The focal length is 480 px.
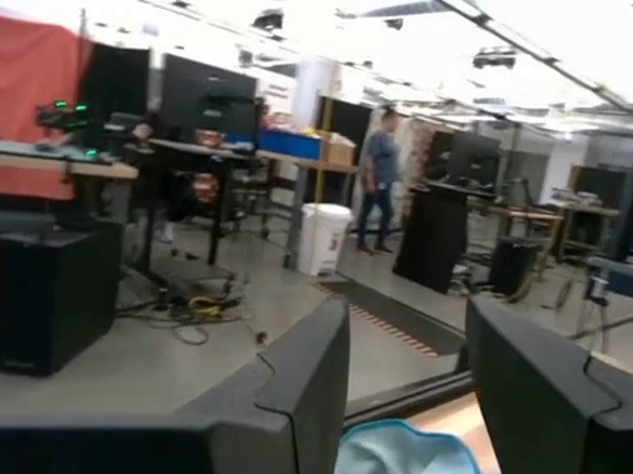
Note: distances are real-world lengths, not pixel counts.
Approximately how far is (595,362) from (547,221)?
5.453m

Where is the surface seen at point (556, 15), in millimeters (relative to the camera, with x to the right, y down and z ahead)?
(2390, -2212, 4503)

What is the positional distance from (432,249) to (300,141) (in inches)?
64.26

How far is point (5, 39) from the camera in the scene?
440.5cm

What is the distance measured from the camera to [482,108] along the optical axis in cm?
532.0

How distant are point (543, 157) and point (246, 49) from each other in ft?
11.368

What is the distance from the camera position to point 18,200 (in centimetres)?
335.6

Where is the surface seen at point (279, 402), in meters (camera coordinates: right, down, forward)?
(-0.004, 0.021, 0.061)

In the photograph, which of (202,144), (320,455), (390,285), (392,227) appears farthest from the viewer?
(392,227)

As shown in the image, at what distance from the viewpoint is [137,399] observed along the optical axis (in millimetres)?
2106

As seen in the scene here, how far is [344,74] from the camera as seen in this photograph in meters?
5.307

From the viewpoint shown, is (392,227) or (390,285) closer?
(390,285)

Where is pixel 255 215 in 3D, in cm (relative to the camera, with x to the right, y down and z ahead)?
(-66.4, -24.5, 549.4)

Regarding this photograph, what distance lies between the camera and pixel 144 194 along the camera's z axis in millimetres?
3177

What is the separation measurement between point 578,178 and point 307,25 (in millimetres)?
3390

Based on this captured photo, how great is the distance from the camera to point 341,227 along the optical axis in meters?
4.399

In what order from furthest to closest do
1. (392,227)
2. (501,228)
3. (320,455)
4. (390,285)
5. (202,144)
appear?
(392,227) → (501,228) → (390,285) → (202,144) → (320,455)

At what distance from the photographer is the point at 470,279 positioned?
459.8 cm

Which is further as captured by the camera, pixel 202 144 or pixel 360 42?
pixel 360 42

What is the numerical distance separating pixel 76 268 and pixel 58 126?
104.5cm

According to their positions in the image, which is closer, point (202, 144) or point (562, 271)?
point (202, 144)

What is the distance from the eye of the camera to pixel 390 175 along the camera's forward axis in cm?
496.6
